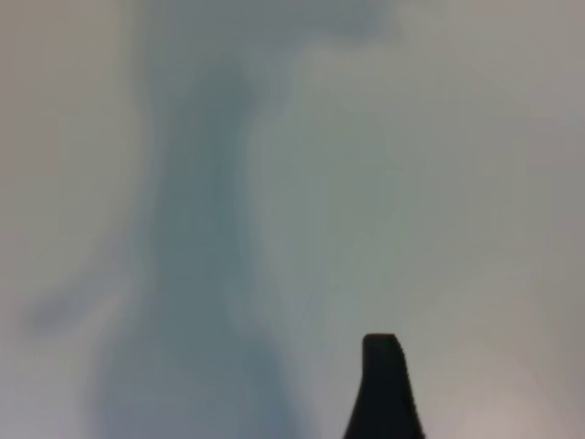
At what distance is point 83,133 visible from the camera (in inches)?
11.02

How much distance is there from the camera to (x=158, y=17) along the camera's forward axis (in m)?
0.29

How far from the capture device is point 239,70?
0.29 m

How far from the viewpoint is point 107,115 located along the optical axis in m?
0.28

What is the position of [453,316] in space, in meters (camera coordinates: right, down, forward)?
(0.088, 0.062, 0.270)

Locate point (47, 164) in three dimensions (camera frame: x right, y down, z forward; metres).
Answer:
(-0.147, -0.025, 0.278)

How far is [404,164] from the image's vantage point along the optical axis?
0.934 ft

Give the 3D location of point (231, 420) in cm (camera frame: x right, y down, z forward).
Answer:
(-3.8, 12.3, 27.4)

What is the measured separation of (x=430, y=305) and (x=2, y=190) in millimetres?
257

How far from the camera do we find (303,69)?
29.5 cm

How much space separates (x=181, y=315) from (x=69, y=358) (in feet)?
0.24

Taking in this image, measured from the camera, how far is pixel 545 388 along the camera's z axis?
265 mm

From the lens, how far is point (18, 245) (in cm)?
27.4

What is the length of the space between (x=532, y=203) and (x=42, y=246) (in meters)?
0.29

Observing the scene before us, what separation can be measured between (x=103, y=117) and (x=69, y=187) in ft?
0.15

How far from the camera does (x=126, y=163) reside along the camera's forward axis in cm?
27.7

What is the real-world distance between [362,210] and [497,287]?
0.09 m

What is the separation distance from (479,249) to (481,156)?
2.21 inches
